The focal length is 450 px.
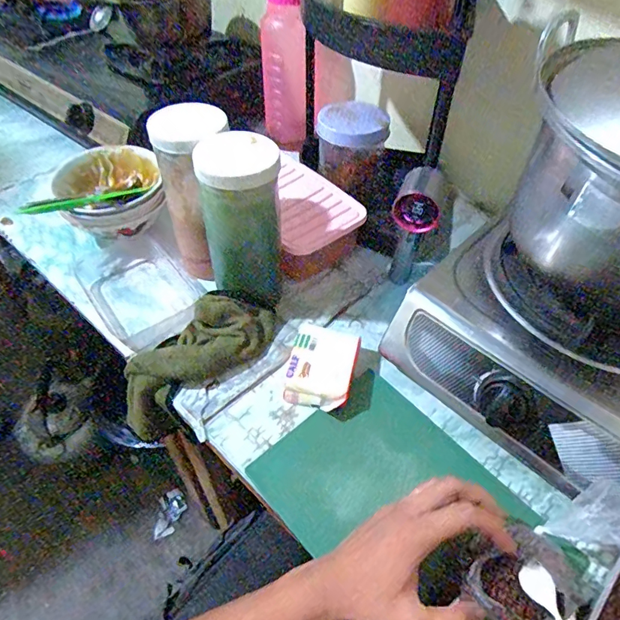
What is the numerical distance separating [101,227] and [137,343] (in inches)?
7.49

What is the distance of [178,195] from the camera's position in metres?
0.572

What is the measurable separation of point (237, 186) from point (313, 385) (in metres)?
0.224

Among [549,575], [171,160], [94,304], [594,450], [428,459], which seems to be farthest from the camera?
[94,304]

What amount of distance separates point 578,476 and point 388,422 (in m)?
0.183

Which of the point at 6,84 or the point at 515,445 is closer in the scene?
the point at 515,445

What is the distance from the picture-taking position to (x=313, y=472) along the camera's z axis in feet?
1.513

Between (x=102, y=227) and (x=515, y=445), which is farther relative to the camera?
(x=102, y=227)

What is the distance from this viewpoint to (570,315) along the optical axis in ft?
1.517

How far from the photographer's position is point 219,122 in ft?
1.732

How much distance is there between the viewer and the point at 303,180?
69.0 cm

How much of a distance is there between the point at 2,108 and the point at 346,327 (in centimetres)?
94.7

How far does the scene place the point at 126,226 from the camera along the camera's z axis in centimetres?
65.4

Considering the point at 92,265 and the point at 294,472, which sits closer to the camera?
the point at 294,472

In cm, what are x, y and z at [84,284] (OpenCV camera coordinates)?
(-31.9, -3.6, 64.2)

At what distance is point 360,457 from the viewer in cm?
47.1

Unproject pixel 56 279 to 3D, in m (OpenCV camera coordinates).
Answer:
(-0.354, -0.043, 0.633)

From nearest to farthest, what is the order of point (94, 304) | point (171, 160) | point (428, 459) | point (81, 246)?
point (428, 459) < point (171, 160) < point (94, 304) < point (81, 246)

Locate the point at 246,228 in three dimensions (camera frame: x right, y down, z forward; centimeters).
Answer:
(-7.2, -9.2, 50.8)

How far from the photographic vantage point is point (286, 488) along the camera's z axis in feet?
1.475

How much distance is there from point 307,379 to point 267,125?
1.880 feet

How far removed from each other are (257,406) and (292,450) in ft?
0.217

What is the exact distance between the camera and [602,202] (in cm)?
37.3
